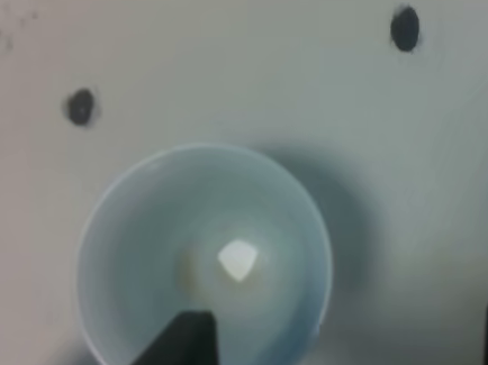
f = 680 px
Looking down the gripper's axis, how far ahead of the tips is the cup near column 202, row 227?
2.2 in
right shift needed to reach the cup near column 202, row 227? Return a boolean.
False
